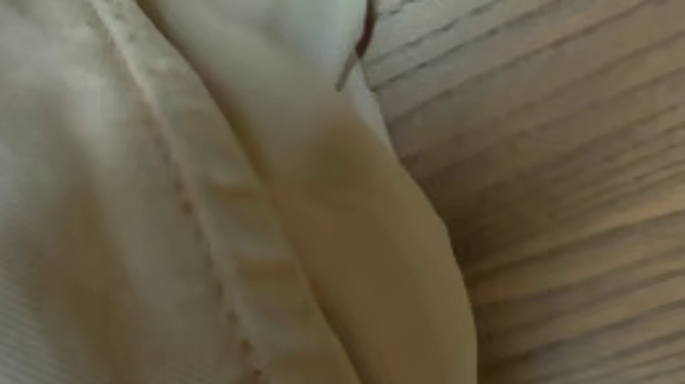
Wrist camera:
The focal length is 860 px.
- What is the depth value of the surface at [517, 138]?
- About 24.9 cm.
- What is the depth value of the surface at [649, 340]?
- About 25.4 cm.
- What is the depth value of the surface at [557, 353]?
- About 25.7 cm.
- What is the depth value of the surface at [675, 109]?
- About 24.3 cm.
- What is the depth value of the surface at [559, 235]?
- About 25.2 cm.
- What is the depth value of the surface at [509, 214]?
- About 25.3 cm.
